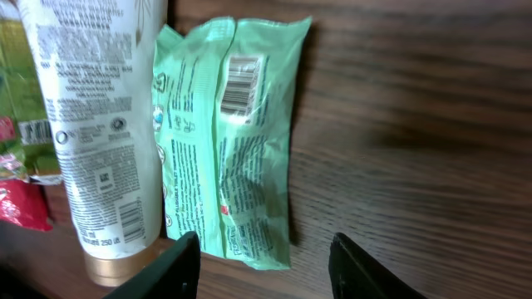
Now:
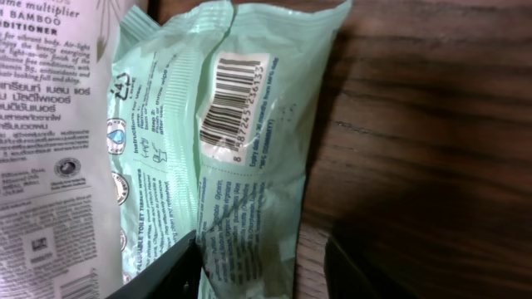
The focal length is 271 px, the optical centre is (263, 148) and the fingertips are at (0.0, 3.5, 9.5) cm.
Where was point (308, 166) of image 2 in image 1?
[291, 122]
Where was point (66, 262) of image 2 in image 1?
[121, 191]
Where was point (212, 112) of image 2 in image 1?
[227, 94]
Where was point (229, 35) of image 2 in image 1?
[233, 42]
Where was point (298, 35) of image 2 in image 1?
[280, 39]
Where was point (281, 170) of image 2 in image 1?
[274, 128]
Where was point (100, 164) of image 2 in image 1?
[140, 123]
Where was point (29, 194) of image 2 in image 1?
[96, 143]
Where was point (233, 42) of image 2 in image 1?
[238, 47]
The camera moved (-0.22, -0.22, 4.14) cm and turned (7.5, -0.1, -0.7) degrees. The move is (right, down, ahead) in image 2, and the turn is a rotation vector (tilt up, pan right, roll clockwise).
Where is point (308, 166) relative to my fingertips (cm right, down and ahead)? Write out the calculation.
In image 1: (291, 122)
Lens distortion: small
Without the rotation = (291, 122) rotated by (-7.5, 0.1, 0.7) degrees = (291, 158)
Shift in x = 291 - 308 = -17 px
Pixels from centre = 291 - 263 = 28 px
Depth = (focal length * move right - pixels from centre * move ahead) / shift = (271 * (-0.22) - 28 * 4.14) / (-17) = (-59.62 - 115.92) / (-17) = -175.54 / (-17) = 10.3 cm
Right of the camera = (x - centre x) * depth / focal length = (308 - 263) * 10.3 / 271 = 1.7 cm
Down from the camera = (y - centre y) * depth / focal length = (166 - 148) * 10.3 / 271 = 0.7 cm
From the fingertips = (right, down, depth) - fingertips = (1.7, 0.7, 10.3) - (0.0, 3.5, 9.5) = (1.7, -2.8, 0.8) cm
Would closing now pinch that exact spot? no
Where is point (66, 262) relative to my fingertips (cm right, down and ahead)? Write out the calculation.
In image 1: (121, 191)
Lens distortion: small
Without the rotation = (121, 191) rotated by (-7.5, 0.1, 0.7) degrees = (117, 226)
Shift in x = 117 - 66 = 51 px
Pixels from centre = 117 - 263 = -146 px
Depth = (focal length * move right - pixels from centre * move ahead) / shift = (271 * (-0.22) - (-146) * 4.14) / 51 = (-59.62 - (-604.44)) / 51 = 544.82 / 51 = 10.7 cm
Right of the camera ~ -7.9 cm
Down from the camera ~ 4.6 cm
From the fingertips = (right, down, depth) - fingertips = (-7.9, 4.6, 10.7) - (0.0, 3.5, 9.5) = (-7.9, 1.1, 1.2) cm
Would closing now pinch that exact spot? no
